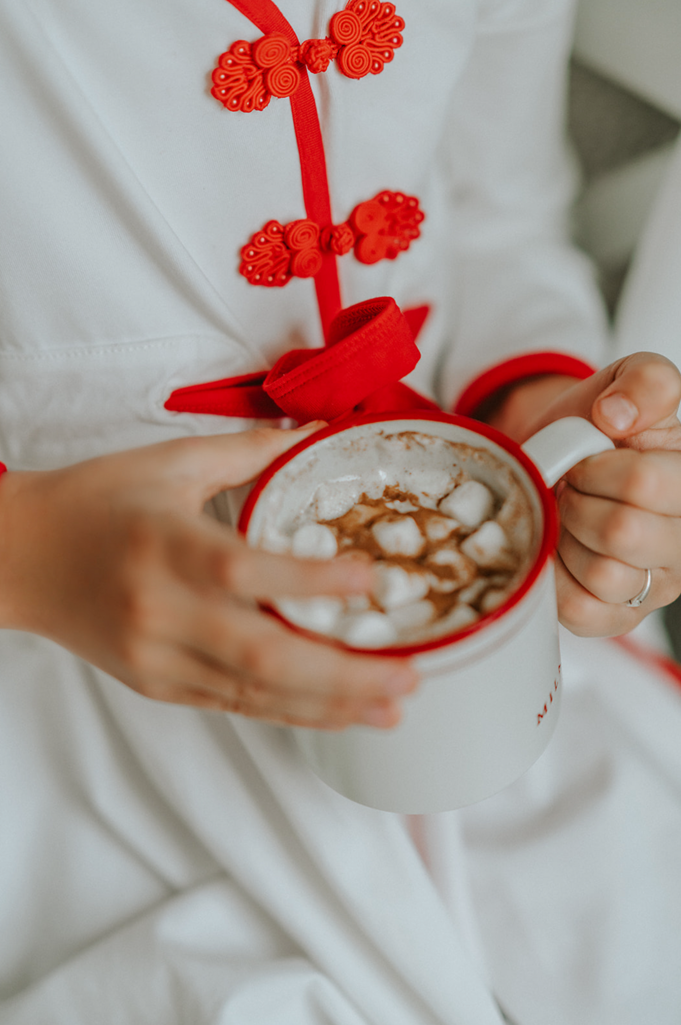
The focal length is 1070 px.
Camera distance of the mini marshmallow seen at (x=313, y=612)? That's 28.3 cm.
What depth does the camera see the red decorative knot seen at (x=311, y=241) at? 35.9 cm from the camera.
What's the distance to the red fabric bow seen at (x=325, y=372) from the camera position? Looks like 31.7 cm.
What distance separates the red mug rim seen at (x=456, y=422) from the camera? Close to 30.6 cm.
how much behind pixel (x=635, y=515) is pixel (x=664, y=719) 5.6 cm more distance.
